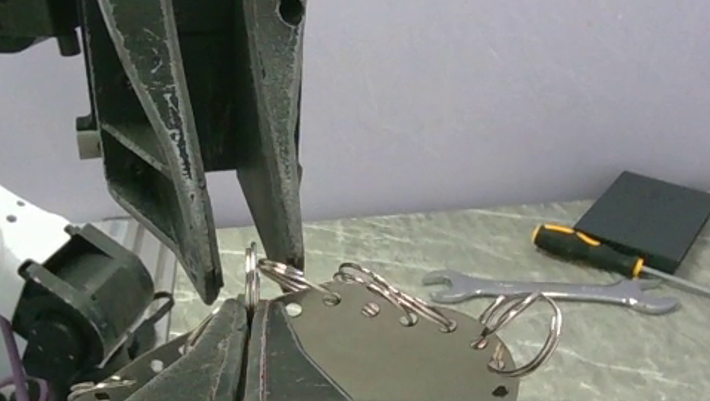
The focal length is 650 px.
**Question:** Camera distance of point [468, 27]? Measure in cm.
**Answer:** 69.1

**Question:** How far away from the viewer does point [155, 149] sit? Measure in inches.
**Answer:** 7.2

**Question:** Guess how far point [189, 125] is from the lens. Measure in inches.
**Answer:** 6.7

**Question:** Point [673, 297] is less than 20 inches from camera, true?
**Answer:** No

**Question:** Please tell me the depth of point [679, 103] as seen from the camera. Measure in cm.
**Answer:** 78.4

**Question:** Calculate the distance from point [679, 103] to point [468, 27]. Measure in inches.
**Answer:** 10.9

